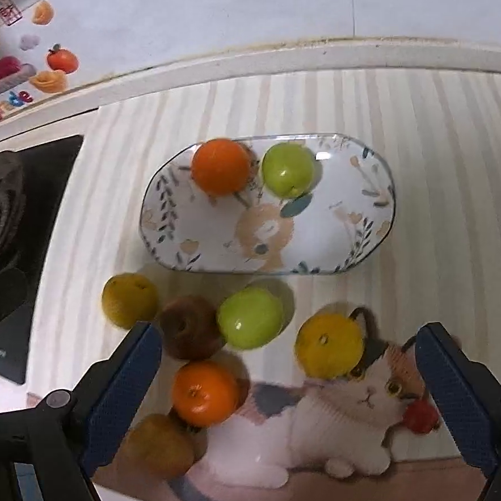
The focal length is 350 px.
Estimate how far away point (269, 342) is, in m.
0.328
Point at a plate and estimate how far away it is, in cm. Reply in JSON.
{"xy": [380, 208], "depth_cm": 34.2}
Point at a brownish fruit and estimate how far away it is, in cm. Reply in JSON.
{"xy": [160, 446], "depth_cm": 25.1}
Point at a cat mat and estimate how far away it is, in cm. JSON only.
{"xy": [335, 418], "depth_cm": 28.9}
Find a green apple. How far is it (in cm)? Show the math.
Position in the image: (288, 168)
Edge pixels: (270, 147), (309, 193)
Apparent span = √((309 − 270)² + (193 − 147)²) = 60 px
Physical span ≈ 6.2 cm
Distance = focal length × physical span ÷ apparent span = 350 × 6.2 ÷ 60 = 36.2 cm
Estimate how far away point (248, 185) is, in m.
0.393
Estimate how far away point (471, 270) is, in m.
0.320
